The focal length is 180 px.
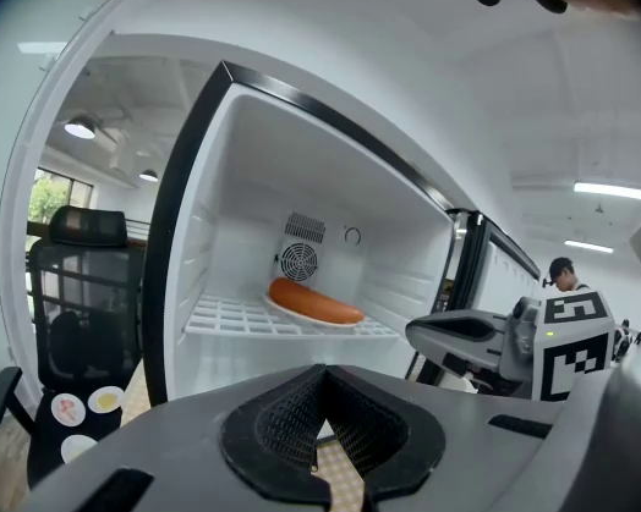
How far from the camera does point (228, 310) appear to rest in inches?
9.42

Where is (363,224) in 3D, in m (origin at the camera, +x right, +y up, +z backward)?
(0.107, 0.080, -0.453)

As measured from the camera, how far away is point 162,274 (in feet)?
0.390

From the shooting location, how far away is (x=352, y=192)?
29.4 cm

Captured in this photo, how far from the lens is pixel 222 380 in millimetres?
279

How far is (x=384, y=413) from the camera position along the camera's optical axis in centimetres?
5.4

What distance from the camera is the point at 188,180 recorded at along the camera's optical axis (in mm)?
122

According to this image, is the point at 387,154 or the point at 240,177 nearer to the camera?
the point at 387,154

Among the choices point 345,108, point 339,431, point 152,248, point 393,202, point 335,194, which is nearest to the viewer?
point 339,431

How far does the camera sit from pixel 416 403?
5.2cm

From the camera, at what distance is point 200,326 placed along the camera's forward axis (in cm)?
17.2

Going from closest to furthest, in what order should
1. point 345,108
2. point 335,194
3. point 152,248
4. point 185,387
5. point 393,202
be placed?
point 152,248 → point 185,387 → point 393,202 → point 335,194 → point 345,108

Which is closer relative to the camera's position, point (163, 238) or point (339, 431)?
point (339, 431)

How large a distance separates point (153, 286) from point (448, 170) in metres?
2.032

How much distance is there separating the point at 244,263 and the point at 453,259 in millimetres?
390

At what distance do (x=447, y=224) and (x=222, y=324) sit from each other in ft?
1.258

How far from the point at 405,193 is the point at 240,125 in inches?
8.76

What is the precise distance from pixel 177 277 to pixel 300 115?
179 millimetres

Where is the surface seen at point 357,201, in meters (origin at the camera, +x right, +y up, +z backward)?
(0.067, 0.100, -0.328)

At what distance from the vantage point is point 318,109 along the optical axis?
16.0 cm

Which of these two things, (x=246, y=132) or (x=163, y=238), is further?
(x=246, y=132)

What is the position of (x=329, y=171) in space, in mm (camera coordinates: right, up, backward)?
(12, 115, -243)
